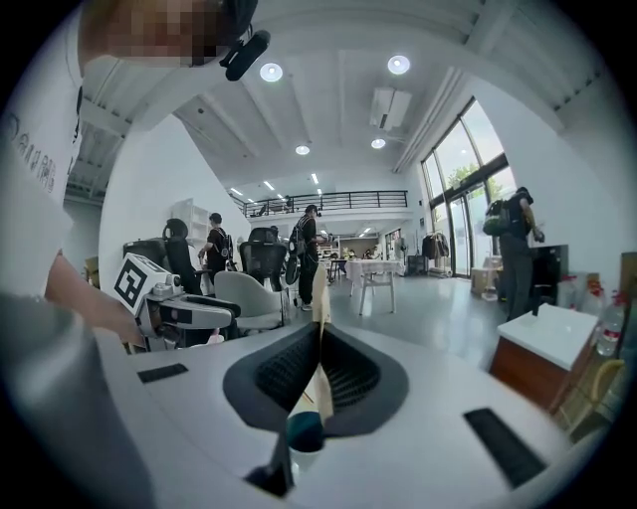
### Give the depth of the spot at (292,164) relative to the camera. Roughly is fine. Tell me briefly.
Close to 605 cm.

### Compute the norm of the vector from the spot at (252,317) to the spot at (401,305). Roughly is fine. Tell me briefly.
About 220 cm apart.

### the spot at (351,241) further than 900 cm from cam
No.

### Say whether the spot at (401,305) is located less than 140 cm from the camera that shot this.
No.

